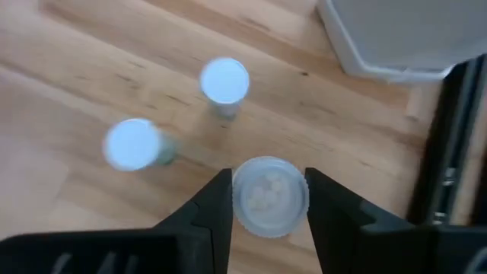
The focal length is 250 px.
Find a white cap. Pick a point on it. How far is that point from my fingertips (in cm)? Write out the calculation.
Where the fingertips would meet: pixel (273, 178), depth ≈ 10.9 cm
White cap: pixel (132, 144), depth ≈ 12.4 cm
Ahead = object depth − fingertip depth = 12.4 − 10.9 = 1.5 cm
Right of the fingertips ≈ -6.9 cm
Down from the fingertips ≈ -1.4 cm
Distance = √(ahead² + right² + down²) = √(1.5² + (-6.9)² + (-1.4)²) = 7.2 cm
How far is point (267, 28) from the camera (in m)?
0.21
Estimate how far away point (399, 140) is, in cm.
21.5
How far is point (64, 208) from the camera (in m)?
0.18
